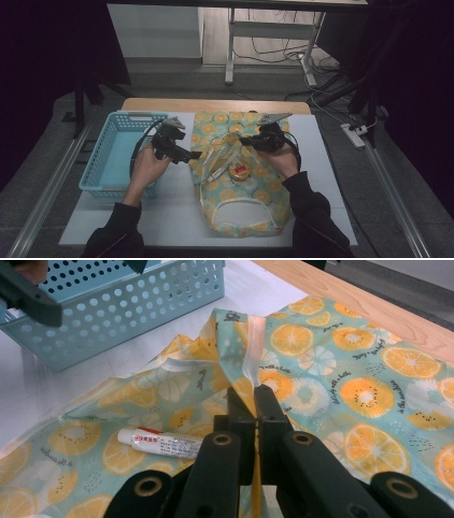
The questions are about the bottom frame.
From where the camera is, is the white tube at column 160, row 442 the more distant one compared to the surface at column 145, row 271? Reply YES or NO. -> NO.
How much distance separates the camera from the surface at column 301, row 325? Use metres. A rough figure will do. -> 0.30 metres.
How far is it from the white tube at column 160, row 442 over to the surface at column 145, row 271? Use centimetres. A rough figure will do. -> 20 centimetres.
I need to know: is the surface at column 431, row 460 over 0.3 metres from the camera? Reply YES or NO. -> NO.
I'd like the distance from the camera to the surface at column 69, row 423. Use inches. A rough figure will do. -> 10 inches.
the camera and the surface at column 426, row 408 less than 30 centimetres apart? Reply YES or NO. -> YES.
